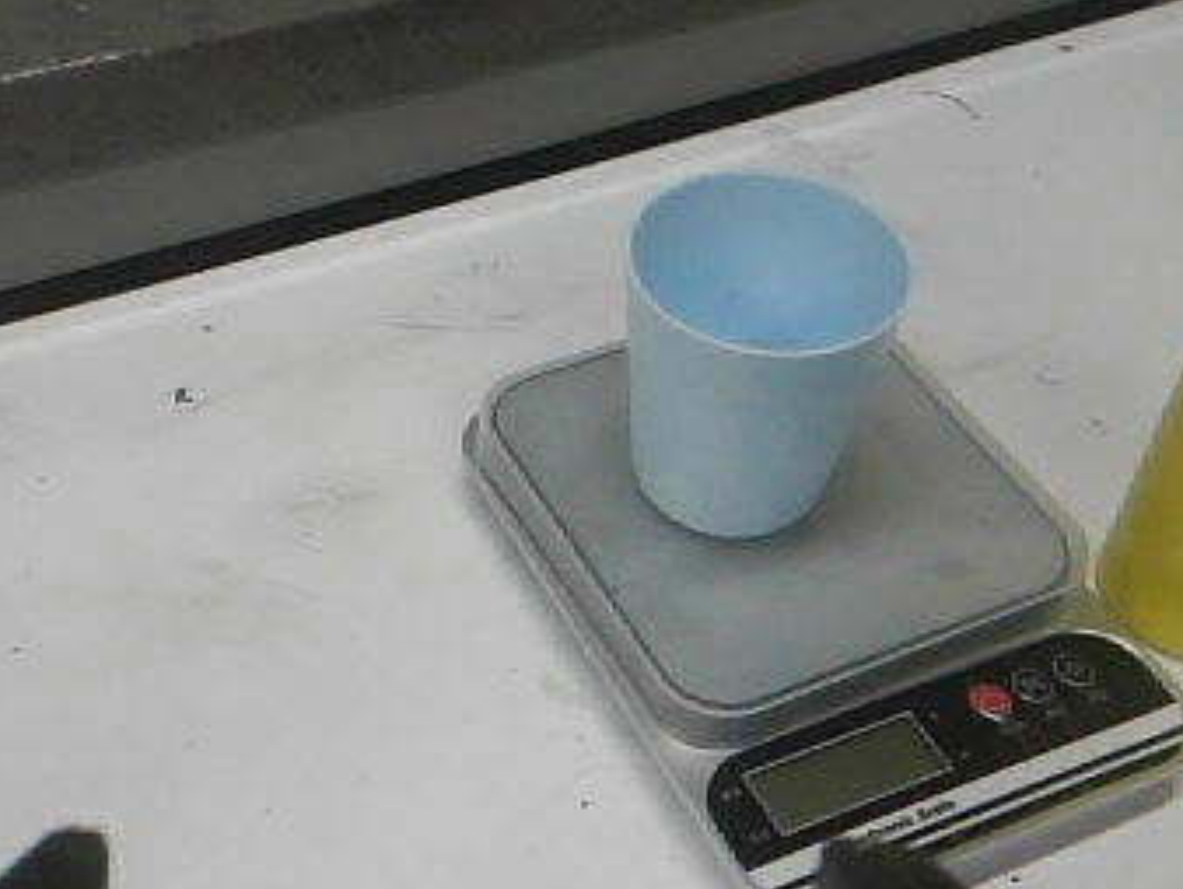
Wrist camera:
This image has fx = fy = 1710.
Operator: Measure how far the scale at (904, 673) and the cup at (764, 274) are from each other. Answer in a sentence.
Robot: The cup at (764, 274) lies at a distance from the scale at (904, 673) of about 0.118 meters.
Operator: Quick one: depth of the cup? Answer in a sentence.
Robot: The cup is at a depth of 0.479 meters.
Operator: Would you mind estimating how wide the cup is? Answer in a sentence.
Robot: The real width of the cup is roughly 0.065 meters.
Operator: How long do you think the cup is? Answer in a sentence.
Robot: The longest side of the cup is approximately 0.099 meters.
